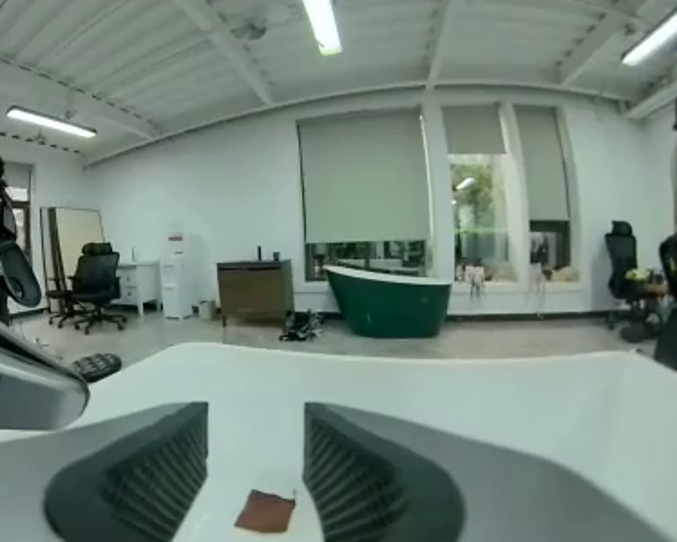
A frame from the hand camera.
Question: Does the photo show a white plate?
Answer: no

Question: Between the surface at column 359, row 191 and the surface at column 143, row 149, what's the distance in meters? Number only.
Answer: 3.29

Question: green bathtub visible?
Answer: yes

